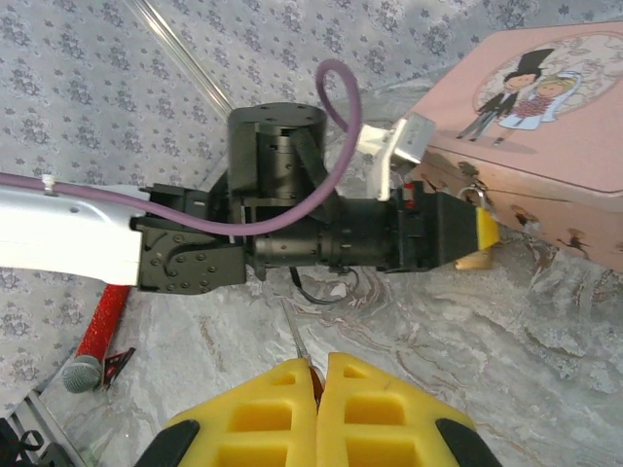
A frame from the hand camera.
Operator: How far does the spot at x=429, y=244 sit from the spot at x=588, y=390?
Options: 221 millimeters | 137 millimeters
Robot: 137 millimeters
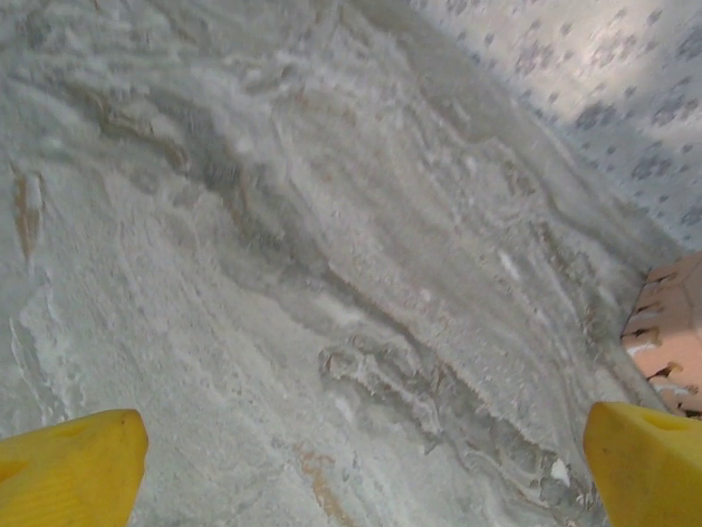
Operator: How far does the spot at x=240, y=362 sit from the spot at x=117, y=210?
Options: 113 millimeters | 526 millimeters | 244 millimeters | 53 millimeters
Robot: 113 millimeters
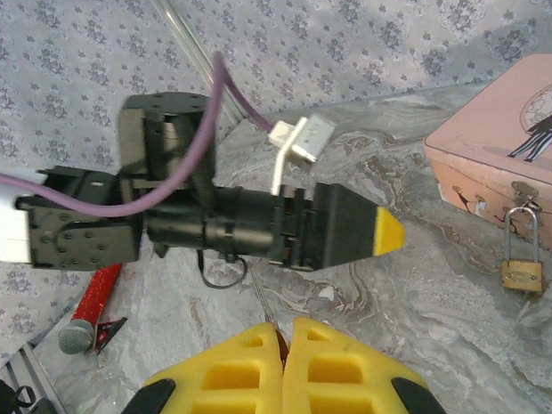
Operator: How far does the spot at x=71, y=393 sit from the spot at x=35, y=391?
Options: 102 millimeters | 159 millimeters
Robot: 102 millimeters
